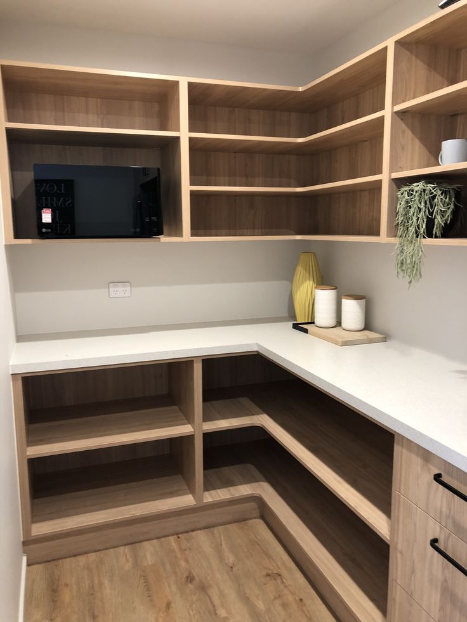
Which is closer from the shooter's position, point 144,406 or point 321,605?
point 321,605

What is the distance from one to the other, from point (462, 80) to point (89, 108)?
167 cm

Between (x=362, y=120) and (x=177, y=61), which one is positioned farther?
(x=177, y=61)

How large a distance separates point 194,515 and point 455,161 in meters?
1.91

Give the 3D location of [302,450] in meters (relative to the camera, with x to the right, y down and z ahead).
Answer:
(0.29, 0.59, 2.14)

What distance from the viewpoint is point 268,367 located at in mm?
3002

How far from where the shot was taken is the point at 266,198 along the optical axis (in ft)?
9.36

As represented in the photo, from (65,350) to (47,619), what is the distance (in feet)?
3.44

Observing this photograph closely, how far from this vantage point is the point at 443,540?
1.29m

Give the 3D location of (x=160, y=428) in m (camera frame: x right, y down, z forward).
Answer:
(-0.34, 0.56, 2.38)

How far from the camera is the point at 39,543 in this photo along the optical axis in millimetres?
2217

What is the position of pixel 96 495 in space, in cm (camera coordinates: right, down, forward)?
(-67, 90, 245)

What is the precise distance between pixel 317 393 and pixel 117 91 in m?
1.86

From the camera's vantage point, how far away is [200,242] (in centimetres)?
282

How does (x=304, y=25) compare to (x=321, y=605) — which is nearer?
(x=321, y=605)

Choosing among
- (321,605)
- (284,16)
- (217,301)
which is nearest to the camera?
(321,605)

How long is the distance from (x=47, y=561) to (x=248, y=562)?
893 millimetres

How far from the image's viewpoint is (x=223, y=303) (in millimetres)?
2908

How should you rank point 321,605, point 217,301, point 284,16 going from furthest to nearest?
point 217,301
point 284,16
point 321,605

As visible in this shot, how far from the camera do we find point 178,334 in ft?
8.43

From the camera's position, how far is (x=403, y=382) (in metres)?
1.75

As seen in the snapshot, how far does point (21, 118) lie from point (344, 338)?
6.00 ft

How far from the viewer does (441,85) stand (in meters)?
1.88
